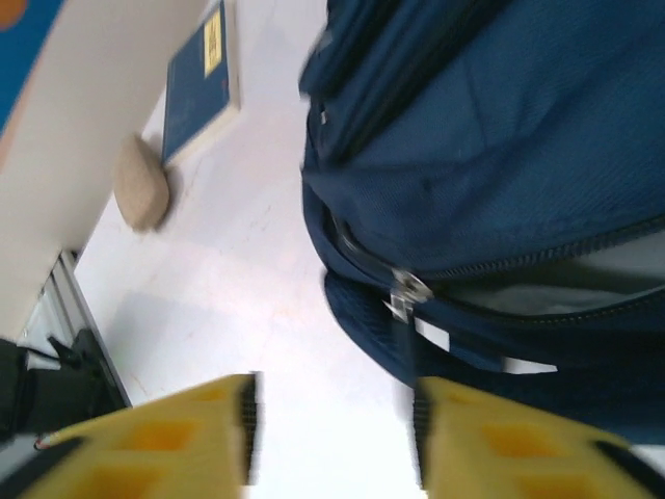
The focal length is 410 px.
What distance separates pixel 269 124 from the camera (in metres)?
0.371

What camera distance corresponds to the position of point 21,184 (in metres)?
0.566

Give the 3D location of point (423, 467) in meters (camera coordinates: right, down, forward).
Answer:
(0.020, 0.046, 0.085)

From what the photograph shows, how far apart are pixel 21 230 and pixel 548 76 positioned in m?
0.692

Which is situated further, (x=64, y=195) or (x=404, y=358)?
(x=64, y=195)

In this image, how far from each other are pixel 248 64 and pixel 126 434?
1.410ft

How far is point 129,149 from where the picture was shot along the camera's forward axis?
485 millimetres

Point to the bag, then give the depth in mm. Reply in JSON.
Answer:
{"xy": [500, 135], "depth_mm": 159}

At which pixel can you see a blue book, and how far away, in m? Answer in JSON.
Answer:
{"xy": [198, 89], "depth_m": 0.467}

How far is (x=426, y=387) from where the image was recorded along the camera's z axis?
0.275ft

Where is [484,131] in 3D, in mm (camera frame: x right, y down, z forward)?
(62, -47, 164)

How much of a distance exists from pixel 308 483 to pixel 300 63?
331mm

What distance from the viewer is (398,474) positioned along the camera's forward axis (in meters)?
0.206

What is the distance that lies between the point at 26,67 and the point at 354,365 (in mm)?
575

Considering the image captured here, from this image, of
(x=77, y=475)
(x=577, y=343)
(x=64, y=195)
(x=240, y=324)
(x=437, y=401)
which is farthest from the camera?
(x=64, y=195)

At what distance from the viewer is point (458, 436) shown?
2.57 inches

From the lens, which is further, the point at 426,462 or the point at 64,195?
the point at 64,195

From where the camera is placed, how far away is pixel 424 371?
0.165 m

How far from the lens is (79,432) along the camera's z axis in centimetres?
6.6
